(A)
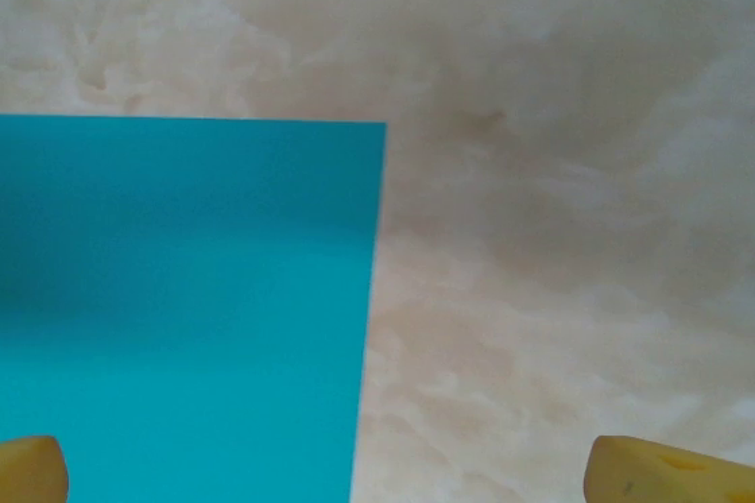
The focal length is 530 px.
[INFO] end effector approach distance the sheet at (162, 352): 10 cm.
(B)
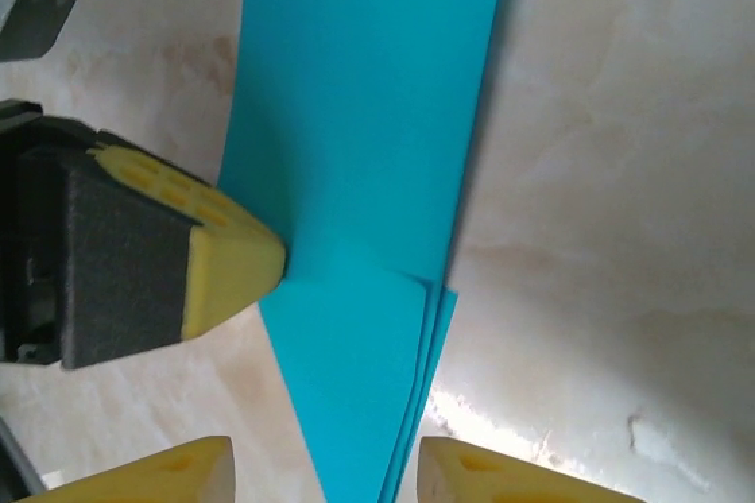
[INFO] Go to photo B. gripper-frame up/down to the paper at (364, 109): Up 5 cm.
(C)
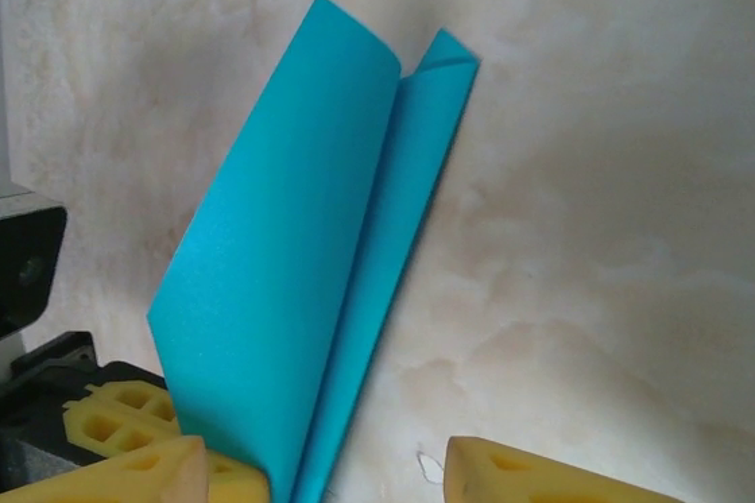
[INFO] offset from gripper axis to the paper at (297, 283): Left 1 cm, up 1 cm.
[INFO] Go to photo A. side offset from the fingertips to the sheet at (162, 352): Left 6 cm.
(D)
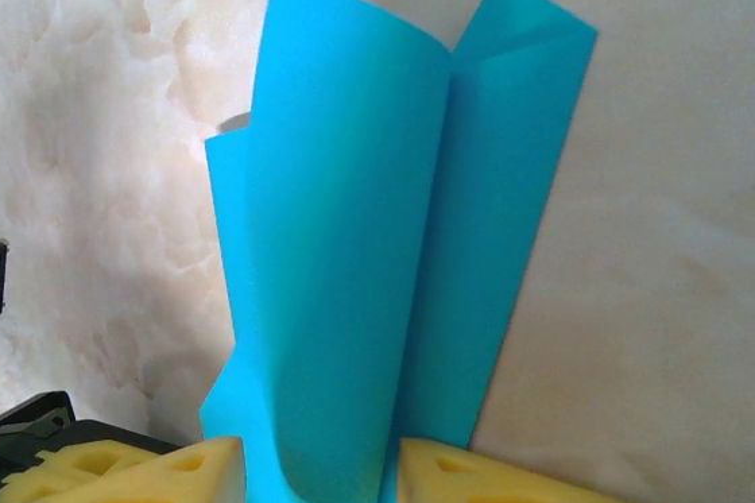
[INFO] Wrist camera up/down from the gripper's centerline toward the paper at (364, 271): Up.
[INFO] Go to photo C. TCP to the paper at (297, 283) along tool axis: 5 cm.
